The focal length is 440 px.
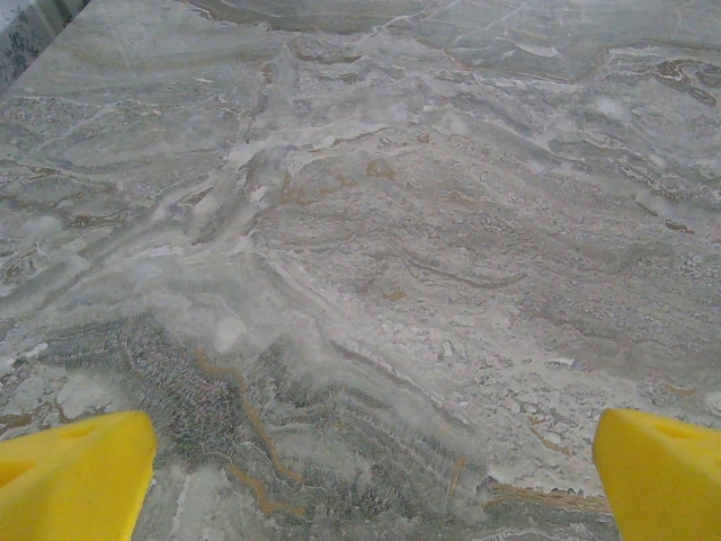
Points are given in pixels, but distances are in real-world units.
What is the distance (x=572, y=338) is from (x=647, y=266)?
52 millimetres

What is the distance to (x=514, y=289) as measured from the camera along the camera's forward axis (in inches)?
7.07

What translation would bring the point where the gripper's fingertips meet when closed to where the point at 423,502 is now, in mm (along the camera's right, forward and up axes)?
(16, 42, -36)

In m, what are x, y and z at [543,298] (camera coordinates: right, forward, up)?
(0.071, 0.177, -0.011)

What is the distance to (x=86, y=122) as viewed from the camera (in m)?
0.25

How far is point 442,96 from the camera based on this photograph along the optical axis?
26.0 centimetres

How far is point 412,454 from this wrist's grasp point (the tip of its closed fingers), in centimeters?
5.7

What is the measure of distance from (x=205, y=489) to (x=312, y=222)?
11.5 cm

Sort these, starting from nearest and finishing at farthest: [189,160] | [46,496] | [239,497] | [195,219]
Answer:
1. [46,496]
2. [239,497]
3. [195,219]
4. [189,160]

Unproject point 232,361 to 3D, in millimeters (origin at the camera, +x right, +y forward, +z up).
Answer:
(-49, 164, -33)

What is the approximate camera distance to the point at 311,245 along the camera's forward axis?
0.20 metres

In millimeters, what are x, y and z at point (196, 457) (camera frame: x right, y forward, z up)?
(-56, 144, -61)

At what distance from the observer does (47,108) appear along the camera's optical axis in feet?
0.86

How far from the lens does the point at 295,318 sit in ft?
0.57

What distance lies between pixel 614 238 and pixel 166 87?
266 mm

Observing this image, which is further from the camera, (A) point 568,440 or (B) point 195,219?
(B) point 195,219

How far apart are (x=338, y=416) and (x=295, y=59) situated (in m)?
0.24

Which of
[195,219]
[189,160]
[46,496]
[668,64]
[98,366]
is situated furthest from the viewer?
[668,64]

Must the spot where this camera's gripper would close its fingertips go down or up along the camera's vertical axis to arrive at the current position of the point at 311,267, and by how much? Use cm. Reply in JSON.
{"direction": "up", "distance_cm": 3.6}

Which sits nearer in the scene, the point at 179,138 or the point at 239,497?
the point at 239,497

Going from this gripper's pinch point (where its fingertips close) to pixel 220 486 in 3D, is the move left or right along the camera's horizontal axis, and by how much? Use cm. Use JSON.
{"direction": "left", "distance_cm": 4.7}

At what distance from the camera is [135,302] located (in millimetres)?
180

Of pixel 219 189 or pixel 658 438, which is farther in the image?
pixel 219 189

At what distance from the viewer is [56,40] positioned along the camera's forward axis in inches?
12.28

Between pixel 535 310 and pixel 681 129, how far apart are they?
0.503 ft

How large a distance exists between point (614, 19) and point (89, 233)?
14.23 inches

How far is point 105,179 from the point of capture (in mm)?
224
